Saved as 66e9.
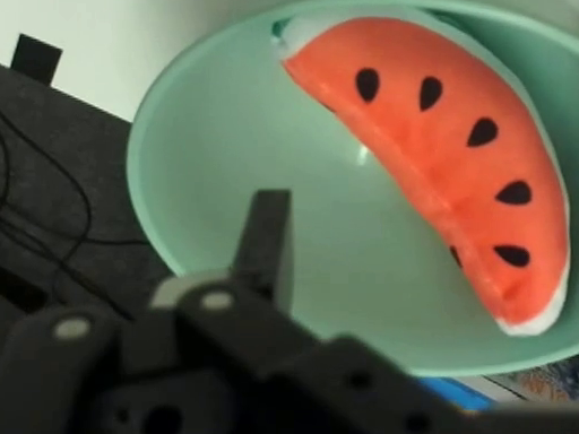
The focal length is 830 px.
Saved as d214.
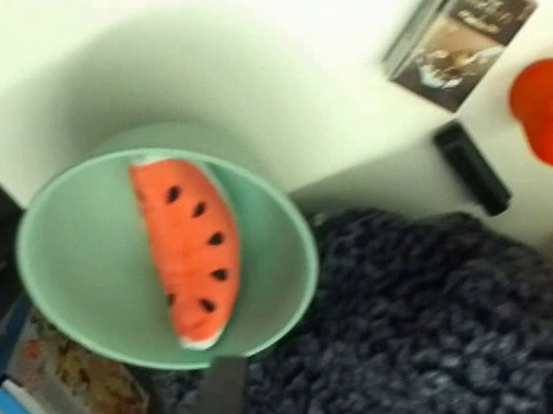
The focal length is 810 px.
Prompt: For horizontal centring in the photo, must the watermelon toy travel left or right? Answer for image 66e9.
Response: left

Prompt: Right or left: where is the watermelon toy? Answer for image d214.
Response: left

